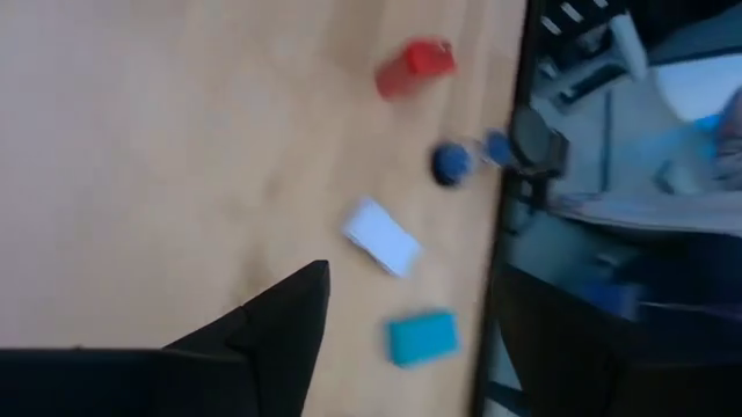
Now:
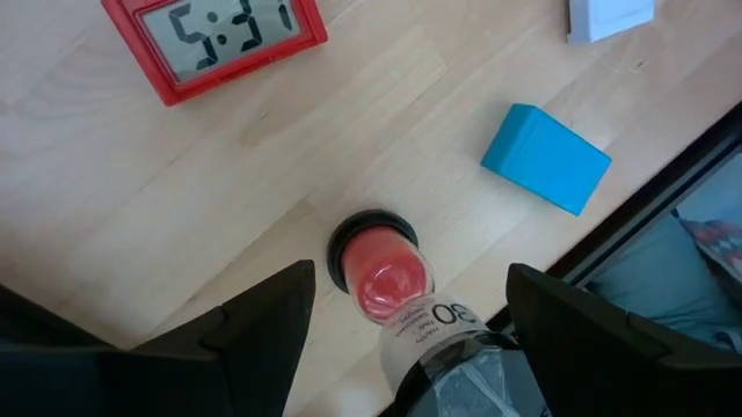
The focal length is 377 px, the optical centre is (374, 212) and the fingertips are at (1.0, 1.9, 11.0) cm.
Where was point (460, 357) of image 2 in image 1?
out of view
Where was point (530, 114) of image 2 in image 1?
[399, 327]
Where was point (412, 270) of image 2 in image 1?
out of view
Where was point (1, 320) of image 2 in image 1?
out of view
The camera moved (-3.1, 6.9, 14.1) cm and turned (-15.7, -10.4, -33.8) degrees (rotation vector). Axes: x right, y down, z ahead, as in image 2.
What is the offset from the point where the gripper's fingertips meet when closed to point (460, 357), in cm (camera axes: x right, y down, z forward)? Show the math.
Match in image 1: out of view, so can't triangulate
Depth by eye ≈ 9.8 cm
Right of the camera = (x − centre x) × depth / focal length = (460 − 374) × 9.8 / 377 = 2.2 cm
Down from the camera = (y − centre y) × depth / focal length = (357 − 212) × 9.8 / 377 = 3.8 cm
From the fingertips = (right, down, depth) − fingertips = (2.2, 3.8, 9.8) − (1.0, 1.9, 11.0) = (1.2, 1.9, -1.2) cm
Would closing now pinch that exact spot? maybe
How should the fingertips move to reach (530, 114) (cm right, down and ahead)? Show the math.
Match in image 1: (399, 327)
Lens distortion: small
With the camera's turn undone = (399, 327) rotated by (15.7, 10.4, 33.8) degrees = (425, 241)
Disparity in y = 241 − 114 = 127 px
Pixels from centre = 241 − 212 = 29 px
Depth = (focal length × move down − pixels from centre × move ahead) / disparity = (377 × 6.9 − 29 × 14.1) / 127 = (2601.3 − 408.9) / 127 = 2192.4 / 127 = 17.3 cm
Right of the camera = (x − centre x) × depth / focal length = (530 − 374) × 17.3 / 377 = 7.2 cm
Down from the camera = (y − centre y) × depth / focal length = (114 − 212) × 17.3 / 377 = -4.5 cm
From the fingertips = (right, down, depth) − fingertips = (7.2, -4.5, 17.3) − (1.0, 1.9, 11.0) = (6.2, -6.4, 6.3) cm
Would closing now pinch that exact spot? no
